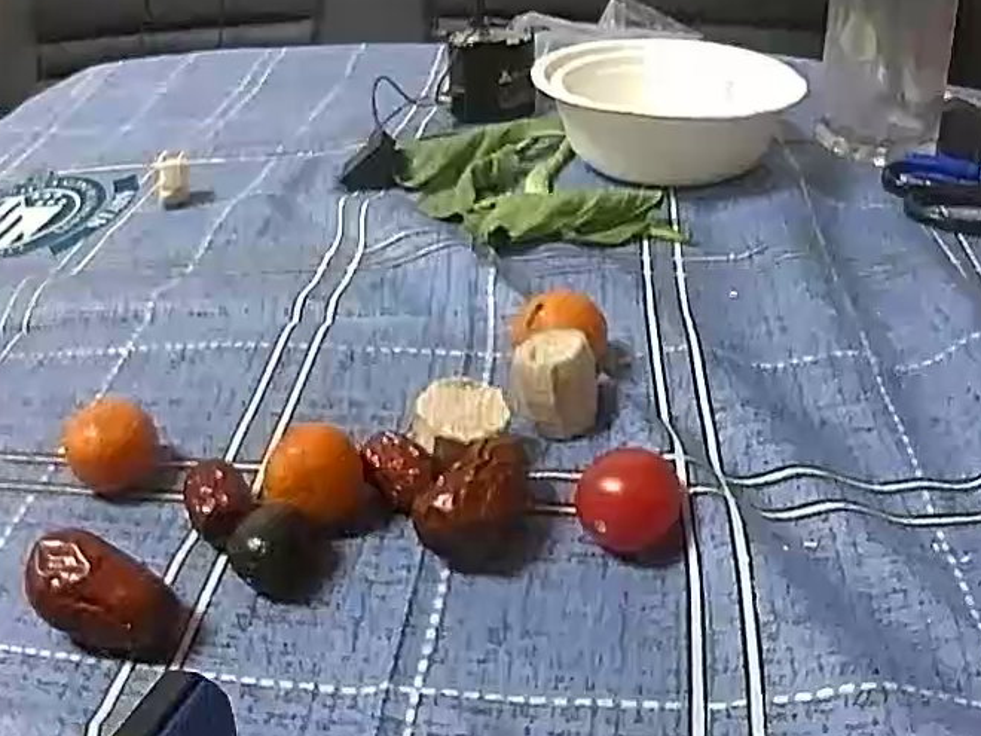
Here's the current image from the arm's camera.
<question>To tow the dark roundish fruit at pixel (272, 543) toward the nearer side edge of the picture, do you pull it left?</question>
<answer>yes</answer>
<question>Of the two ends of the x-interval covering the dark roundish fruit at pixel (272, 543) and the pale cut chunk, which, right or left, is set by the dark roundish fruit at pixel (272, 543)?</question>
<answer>left</answer>
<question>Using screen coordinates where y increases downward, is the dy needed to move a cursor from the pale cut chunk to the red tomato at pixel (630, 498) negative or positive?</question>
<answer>positive</answer>
